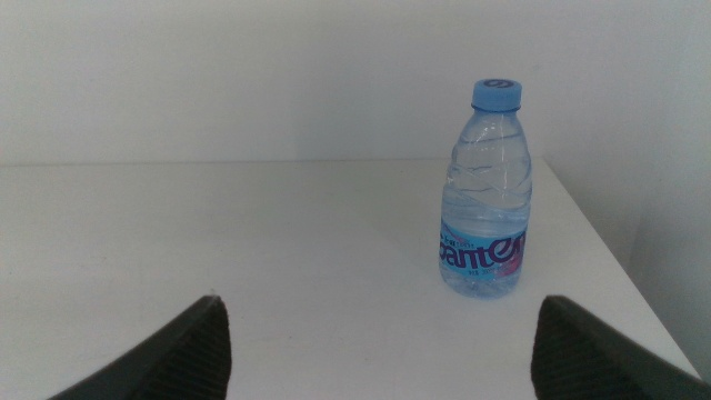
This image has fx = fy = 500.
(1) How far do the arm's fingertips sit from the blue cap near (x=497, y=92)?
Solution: About 260 mm
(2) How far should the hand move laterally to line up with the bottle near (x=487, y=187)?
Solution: Right 88 mm
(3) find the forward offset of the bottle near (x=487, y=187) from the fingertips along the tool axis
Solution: About 245 mm
